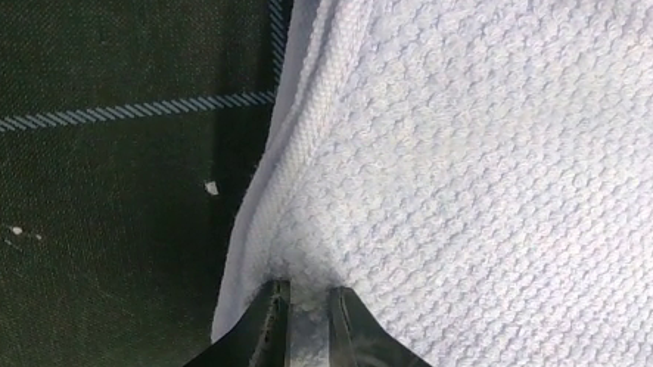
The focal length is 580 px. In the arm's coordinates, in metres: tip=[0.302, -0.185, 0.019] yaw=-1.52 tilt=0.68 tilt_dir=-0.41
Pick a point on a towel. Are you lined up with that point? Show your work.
Towel: at (531, 139)
Going straight down, the gripper lands at: (308, 301)
Gap right in the picture ≈ 0.062 m
Gap up in the picture ≈ 0.040 m
Picture right, in the arm's axes = (cos(yaw), sin(yaw)) = (cos(-1.52), sin(-1.52)) = (0.051, -0.999)
Picture up, in the arm's axes = (-sin(yaw), cos(yaw)) = (0.999, 0.051)
Move = gap right × picture right + gap up × picture up = 0.062 × (0.051, -0.999) + 0.040 × (0.999, 0.051) = (0.043, -0.060) m
Target = tip + move = (0.302, -0.185) + (0.043, -0.060) = (0.345, -0.245) m
Distance to move = √(0.043² + (-0.060)²) = 0.074 m
Lined up (within 0.02 m)? 0.074 ≥ 0.02, so no
